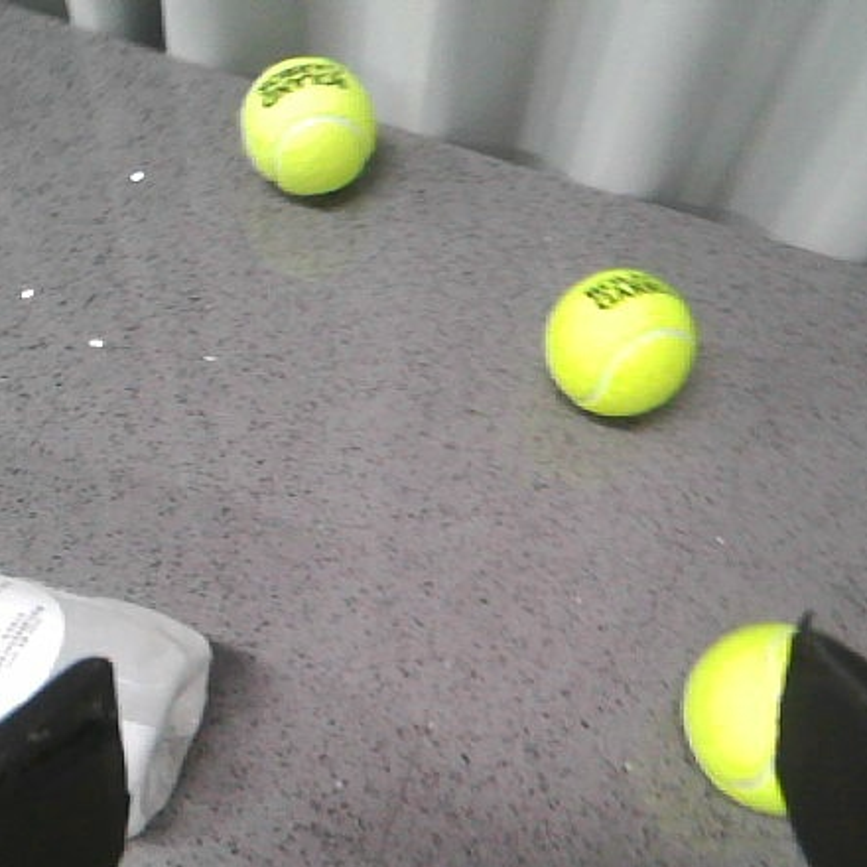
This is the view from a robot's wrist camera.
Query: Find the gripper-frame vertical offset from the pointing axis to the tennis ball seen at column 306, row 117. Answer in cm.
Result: It's 5.6 cm up.
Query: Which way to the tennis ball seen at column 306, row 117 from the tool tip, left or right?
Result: Left, that's it.
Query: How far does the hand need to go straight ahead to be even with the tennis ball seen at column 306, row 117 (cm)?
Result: Around 40.7 cm forward.
